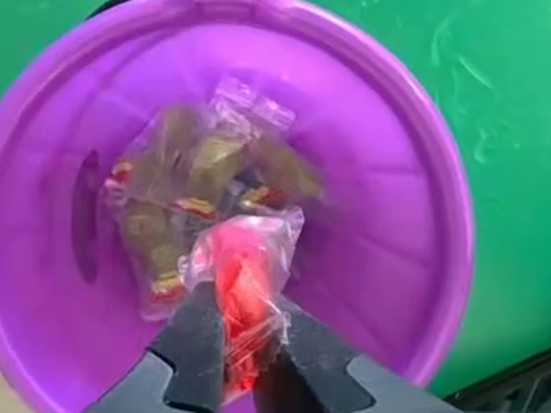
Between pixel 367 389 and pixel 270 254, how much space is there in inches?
2.11

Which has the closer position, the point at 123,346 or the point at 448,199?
the point at 448,199

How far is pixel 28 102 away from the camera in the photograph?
0.515 ft

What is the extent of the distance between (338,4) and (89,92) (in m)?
0.160

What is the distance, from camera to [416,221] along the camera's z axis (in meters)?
0.191

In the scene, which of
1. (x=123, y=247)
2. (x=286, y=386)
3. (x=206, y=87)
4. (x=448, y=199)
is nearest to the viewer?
(x=286, y=386)

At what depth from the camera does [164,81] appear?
0.212 metres

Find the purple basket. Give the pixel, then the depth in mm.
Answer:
(41, 260), 191 mm

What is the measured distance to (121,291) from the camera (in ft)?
0.798

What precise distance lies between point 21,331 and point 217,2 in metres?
0.126

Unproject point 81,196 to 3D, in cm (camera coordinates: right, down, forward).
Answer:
(-8.7, -0.5, 22.6)

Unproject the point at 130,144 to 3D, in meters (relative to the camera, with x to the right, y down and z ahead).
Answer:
(-0.070, -0.030, 0.245)

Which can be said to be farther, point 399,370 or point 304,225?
point 304,225

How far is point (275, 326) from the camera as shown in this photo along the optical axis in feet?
0.276

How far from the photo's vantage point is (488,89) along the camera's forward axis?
0.990 feet

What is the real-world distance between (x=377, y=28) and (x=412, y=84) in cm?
14.1

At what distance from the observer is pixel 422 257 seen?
0.619ft

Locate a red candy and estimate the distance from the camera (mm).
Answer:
[246,266], 109 mm

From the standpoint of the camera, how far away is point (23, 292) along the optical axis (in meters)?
0.177
